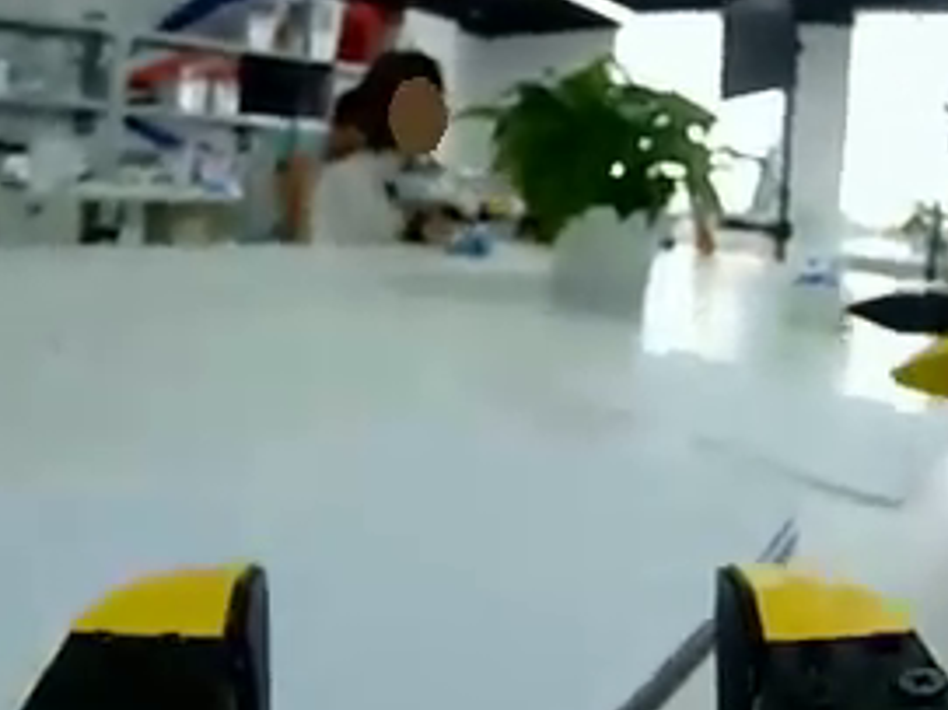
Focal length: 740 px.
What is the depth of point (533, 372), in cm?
59.0
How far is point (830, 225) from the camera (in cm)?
535.1
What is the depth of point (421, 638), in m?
0.196
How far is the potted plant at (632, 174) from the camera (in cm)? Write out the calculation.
Actual span ≈ 26.0 cm
Edge pixels: (529, 221), (708, 140)
Span in pixels = √((708 − 529)² + (221 − 140)²) = 196 px
Distance = focal length × actual span ÷ span in pixels = 740 × 26.0 ÷ 196 = 98.2 cm
